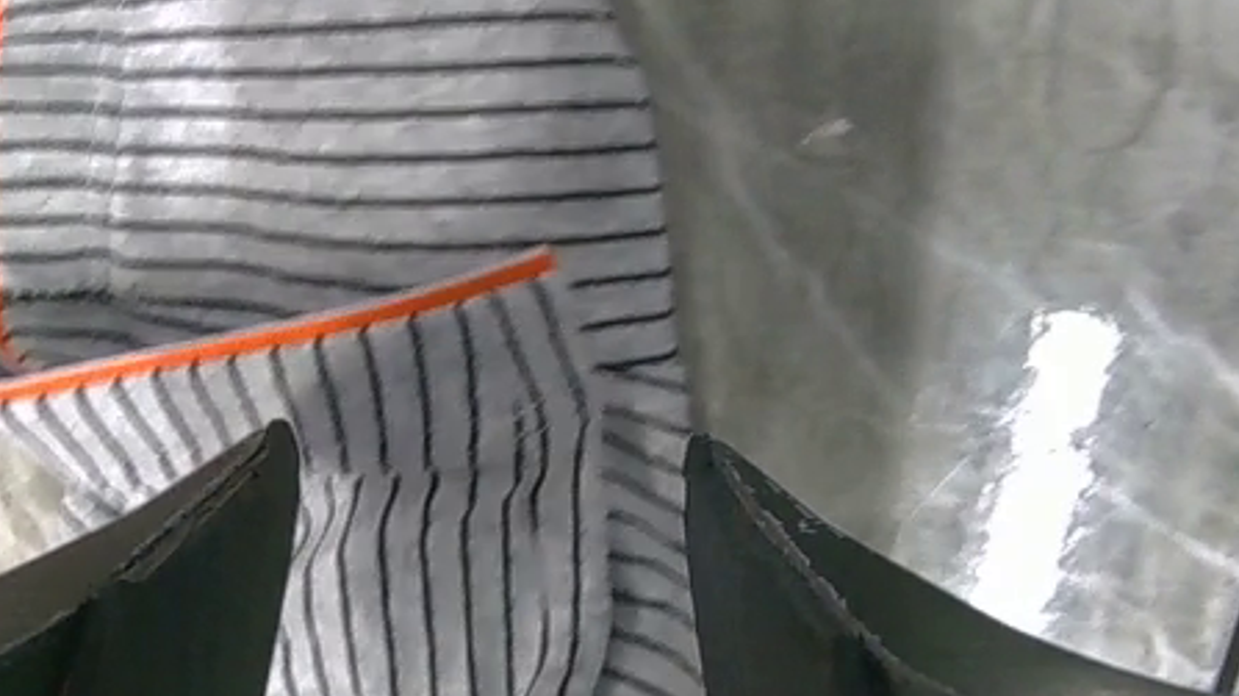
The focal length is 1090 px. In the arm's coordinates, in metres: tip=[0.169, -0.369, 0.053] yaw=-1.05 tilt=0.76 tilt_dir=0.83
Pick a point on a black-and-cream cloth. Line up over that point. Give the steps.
Black-and-cream cloth: pixel (273, 112)
Spot straight below the gripper: (526, 425)
Gap right in the picture ≈ -0.043 m
Gap up in the picture ≈ 0.048 m
Picture right, in the arm's axes = (cos(yaw), sin(yaw)) = (cos(-1.05), sin(-1.05)) = (0.498, -0.867)
Picture up, in the arm's axes = (-sin(yaw), cos(yaw)) = (0.867, 0.498)
Move = gap right × picture right + gap up × picture up = -0.043 × (0.498, -0.867) + 0.048 × (0.867, 0.498) = (0.020, 0.061) m
Goal = tip + move = (0.169, -0.369) + (0.020, 0.061) = (0.189, -0.308) m
Distance to move = √(0.020² + 0.061²) = 0.064 m
Lined up already (within 0.02 m)? 0.064 ≥ 0.02, so no
